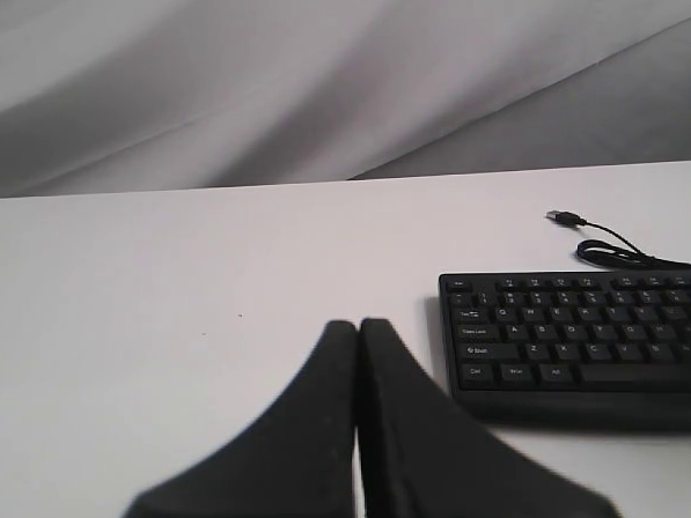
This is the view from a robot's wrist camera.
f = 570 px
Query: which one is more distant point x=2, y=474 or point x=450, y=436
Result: Point x=2, y=474, I'd say.
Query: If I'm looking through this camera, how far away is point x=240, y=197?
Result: 62.1 cm or so.
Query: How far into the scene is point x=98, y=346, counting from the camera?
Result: Maybe 43.8 cm.
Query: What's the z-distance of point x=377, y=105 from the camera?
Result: 77.2 cm, roughly.
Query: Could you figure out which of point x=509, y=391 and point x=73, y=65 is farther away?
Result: Point x=73, y=65 is the more distant one.
